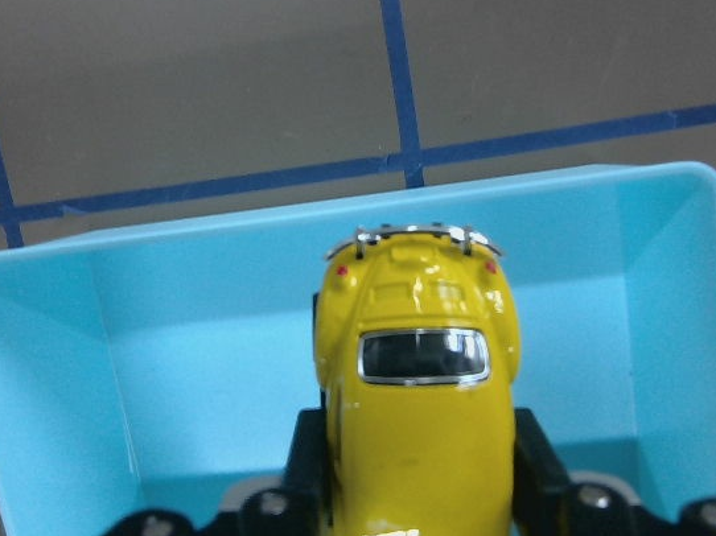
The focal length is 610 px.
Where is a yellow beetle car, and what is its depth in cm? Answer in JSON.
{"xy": [416, 351], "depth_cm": 13.0}
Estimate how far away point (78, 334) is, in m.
0.341
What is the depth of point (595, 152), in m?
0.321
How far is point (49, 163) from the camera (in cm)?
35.1
